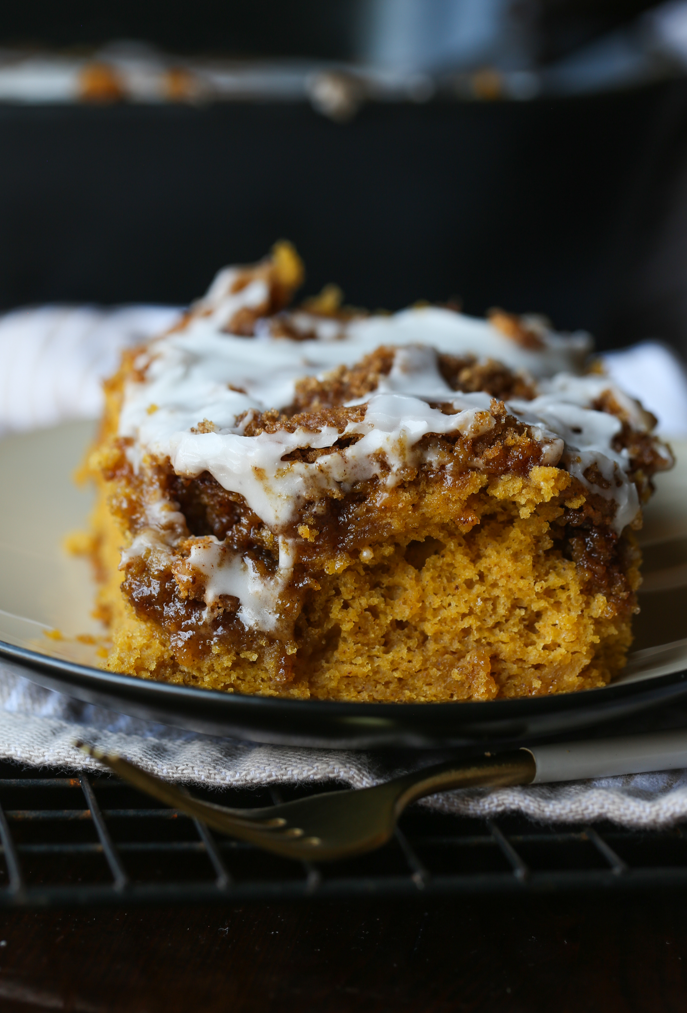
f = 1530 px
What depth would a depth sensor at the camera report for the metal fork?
20.7 centimeters or so.

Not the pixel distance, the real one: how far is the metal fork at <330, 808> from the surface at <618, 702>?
Looks like 4.6 centimeters.

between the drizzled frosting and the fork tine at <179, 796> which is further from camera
The drizzled frosting.

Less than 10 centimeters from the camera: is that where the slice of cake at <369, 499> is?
No

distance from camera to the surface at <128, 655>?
Somewhere near 24.3 centimeters.

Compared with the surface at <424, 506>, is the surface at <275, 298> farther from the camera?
Yes

